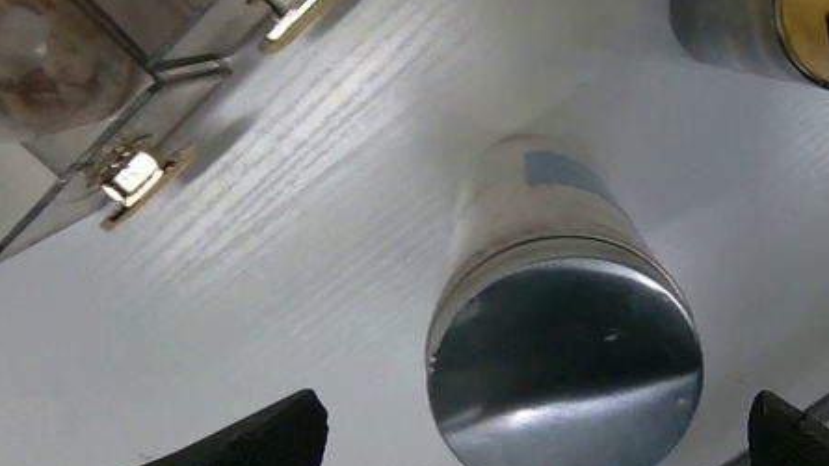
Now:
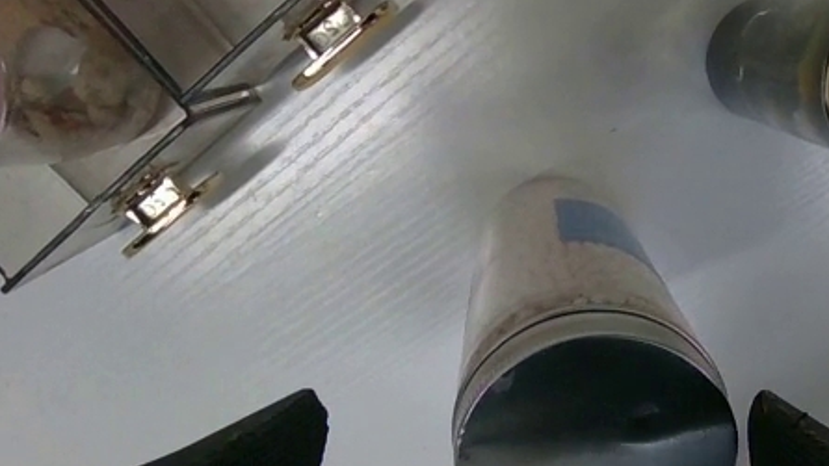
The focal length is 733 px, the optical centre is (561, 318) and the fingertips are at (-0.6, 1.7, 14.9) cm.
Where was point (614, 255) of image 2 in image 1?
[580, 194]
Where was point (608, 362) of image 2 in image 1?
[573, 287]
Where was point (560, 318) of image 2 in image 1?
[523, 245]
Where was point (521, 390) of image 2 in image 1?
[488, 318]
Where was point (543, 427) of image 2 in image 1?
[512, 354]
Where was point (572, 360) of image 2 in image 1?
[537, 286]
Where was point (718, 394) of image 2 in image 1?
[683, 316]
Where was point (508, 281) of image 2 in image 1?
[476, 224]
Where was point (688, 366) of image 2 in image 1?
[652, 288]
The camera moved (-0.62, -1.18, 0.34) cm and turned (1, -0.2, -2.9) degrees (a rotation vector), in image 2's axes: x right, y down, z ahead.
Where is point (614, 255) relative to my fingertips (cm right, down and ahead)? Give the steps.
Same point in image 1: (580, 194)
Lens distortion: small
Corrected for the turn = (580, 194) rotated by (-1, 0.2, 2.9) degrees = (588, 208)
Shift in y = 208 - 255 = -47 px
Pixels from centre = 208 - 318 = -110 px
Depth = (focal length * move down - pixels from centre * move ahead) / shift = (733 * (-1.18) - (-110) * 0.34) / (-47) = (-864.94 - (-37.4)) / (-47) = -827.54 / (-47) = 17.6 cm
Right of the camera = (x - centre x) * depth / focal length = (614 - 561) * 17.6 / 733 = 1.3 cm
Down from the camera = (y - centre y) * depth / focal length = (255 - 318) * 17.6 / 733 = -1.5 cm
From the fingertips = (right, down, depth) - fingertips = (1.3, -1.5, 17.6) - (-0.6, 1.7, 14.9) = (1.9, -3.2, 2.7) cm
Between the fingers? no
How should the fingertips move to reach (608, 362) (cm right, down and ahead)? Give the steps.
Same point in image 1: (573, 287)
Lens distortion: small
Corrected for the turn = (573, 287) rotated by (-1, 0.2, 2.9) degrees = (577, 301)
Shift in y = 301 - 362 = -61 px
Pixels from centre = 301 - 318 = -17 px
Depth = (focal length * move down - pixels from centre * move ahead) / shift = (733 * (-1.18) - (-17) * 0.34) / (-61) = (-864.94 - (-5.78)) / (-61) = -859.16 / (-61) = 14.1 cm
Right of the camera = (x - centre x) * depth / focal length = (608 - 561) * 14.1 / 733 = 0.9 cm
Down from the camera = (y - centre y) * depth / focal length = (362 - 318) * 14.1 / 733 = 0.8 cm
From the fingertips = (right, down, depth) - fingertips = (0.9, 0.8, 14.1) - (-0.6, 1.7, 14.9) = (1.5, -0.9, -0.8) cm
Between the fingers? maybe
